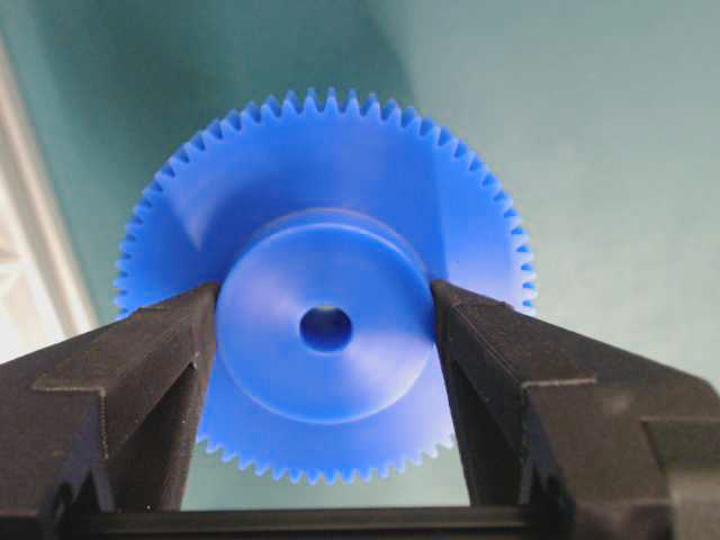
closer to camera: the spot at pixel (140, 39) or the spot at pixel (432, 147)? Looks like the spot at pixel (432, 147).
Compare the small gear @ (326, 327) with the spot at pixel (561, 486): which one is closer to the camera? The spot at pixel (561, 486), it seems.
Depth check: is the spot at pixel (246, 143) in front of the spot at pixel (612, 305) from the camera's point of view? True or false? true
is the camera less than 10 cm away from the spot at pixel (311, 394)
True or false? false
How far is the spot at pixel (165, 199) from me, looking through this camera, in centimetres? A rough figure will do. Looks like 17 cm.
How distant is the spot at pixel (140, 39) from the spot at pixel (561, 486), in centimetres? A rough figure will do. Somewhere around 19 cm.
